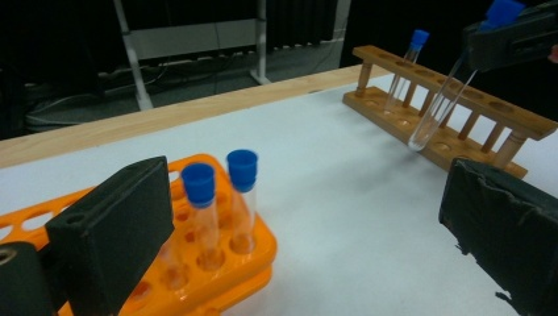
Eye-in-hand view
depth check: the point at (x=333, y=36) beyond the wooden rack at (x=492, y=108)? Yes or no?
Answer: Yes.
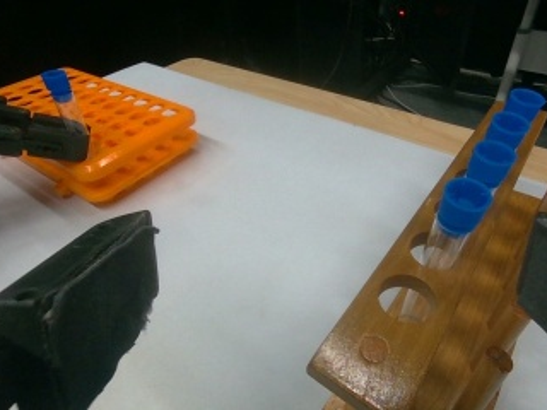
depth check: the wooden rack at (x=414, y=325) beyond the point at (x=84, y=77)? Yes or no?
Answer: No.
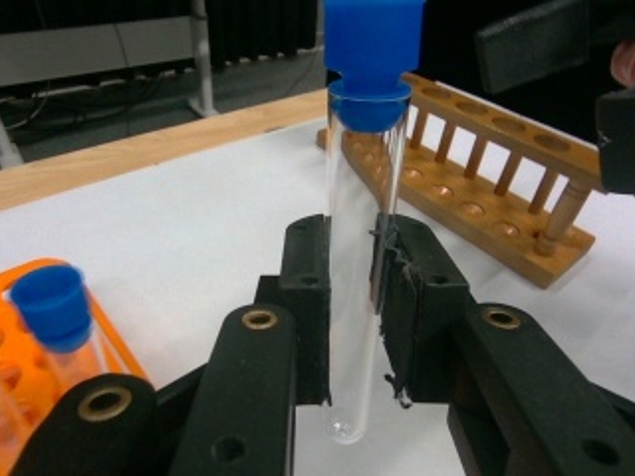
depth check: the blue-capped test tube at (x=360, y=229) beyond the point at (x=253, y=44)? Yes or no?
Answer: No.
